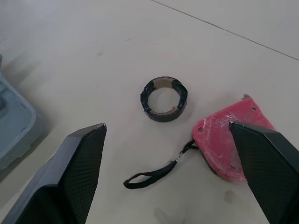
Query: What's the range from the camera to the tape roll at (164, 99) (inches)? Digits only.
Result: 7.1
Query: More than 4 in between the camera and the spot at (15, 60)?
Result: Yes.
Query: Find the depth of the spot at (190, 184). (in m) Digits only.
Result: 0.141
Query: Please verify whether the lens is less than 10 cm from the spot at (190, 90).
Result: No.
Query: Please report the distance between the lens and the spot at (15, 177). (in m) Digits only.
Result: 0.162
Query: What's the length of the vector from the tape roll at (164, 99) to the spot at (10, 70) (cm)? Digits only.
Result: 19.1
